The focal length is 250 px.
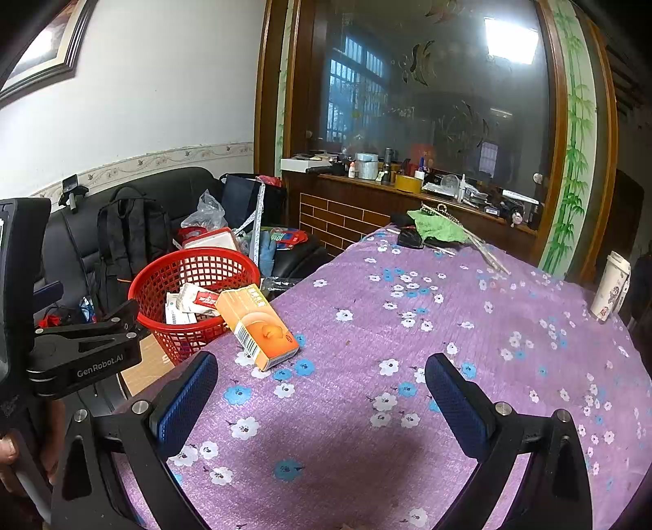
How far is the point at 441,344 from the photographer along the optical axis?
12.01 inches

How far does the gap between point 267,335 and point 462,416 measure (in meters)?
0.219

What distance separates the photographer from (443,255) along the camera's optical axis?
0.554 metres

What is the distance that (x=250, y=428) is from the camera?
197 millimetres

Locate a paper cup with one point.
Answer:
(611,285)

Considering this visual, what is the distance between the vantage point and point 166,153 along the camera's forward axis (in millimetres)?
1064

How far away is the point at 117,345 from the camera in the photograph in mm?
110

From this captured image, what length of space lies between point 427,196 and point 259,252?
690 mm

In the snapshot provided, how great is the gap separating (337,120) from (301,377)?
129.5cm

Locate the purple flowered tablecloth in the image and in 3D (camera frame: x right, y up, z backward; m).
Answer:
(408, 347), at (0.111, -0.084, -0.301)

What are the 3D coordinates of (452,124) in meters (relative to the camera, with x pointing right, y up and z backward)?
(0.544, 0.648, -0.779)

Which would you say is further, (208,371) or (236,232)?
(236,232)

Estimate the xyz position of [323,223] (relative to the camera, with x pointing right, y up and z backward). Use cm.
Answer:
(1.1, 28.0, -117.8)

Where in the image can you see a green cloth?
[438, 228]

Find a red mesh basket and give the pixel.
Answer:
(179, 269)

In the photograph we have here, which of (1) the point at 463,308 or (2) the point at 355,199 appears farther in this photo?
(2) the point at 355,199

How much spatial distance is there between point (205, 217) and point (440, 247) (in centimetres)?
95.8

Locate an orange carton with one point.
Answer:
[257,320]

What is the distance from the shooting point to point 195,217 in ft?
3.284

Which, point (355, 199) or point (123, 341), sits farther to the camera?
point (355, 199)

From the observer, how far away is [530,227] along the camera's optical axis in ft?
2.170

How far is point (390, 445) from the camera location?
0.616 ft
